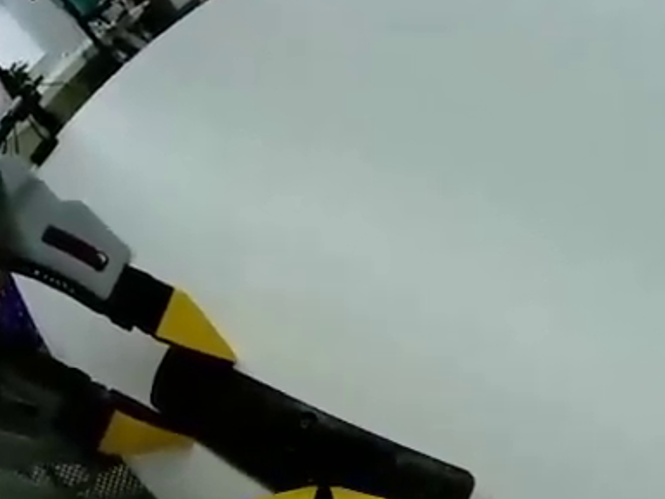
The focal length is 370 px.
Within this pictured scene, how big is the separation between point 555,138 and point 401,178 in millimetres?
101

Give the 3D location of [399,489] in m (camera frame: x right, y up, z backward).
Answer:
(0.025, -0.085, -0.108)

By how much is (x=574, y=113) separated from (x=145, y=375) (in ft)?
1.025

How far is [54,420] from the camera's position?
0.099 meters

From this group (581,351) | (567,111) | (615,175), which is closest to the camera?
(581,351)

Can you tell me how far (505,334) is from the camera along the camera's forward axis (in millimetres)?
137

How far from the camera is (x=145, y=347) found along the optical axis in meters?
0.189

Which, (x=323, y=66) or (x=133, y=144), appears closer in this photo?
(x=323, y=66)

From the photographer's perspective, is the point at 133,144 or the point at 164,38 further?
the point at 164,38

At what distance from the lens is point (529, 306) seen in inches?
5.50

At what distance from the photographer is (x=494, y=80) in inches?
8.86

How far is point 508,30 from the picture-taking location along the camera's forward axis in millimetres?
263

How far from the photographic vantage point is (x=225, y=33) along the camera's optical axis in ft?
1.475

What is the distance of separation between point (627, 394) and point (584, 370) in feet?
0.081

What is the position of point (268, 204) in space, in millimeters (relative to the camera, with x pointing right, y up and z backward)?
(-38, 28, -217)

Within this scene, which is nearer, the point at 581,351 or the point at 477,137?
the point at 581,351

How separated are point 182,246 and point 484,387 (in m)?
0.194

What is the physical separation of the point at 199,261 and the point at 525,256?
7.05 inches

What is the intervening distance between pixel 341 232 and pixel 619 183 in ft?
0.533

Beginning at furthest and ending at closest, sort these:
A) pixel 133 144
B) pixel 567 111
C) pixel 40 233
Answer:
1. pixel 133 144
2. pixel 567 111
3. pixel 40 233

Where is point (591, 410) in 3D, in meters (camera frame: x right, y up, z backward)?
(0.106, -0.059, -0.108)

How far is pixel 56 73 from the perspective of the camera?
55.38 inches

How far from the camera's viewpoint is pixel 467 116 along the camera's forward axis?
21.1 centimetres
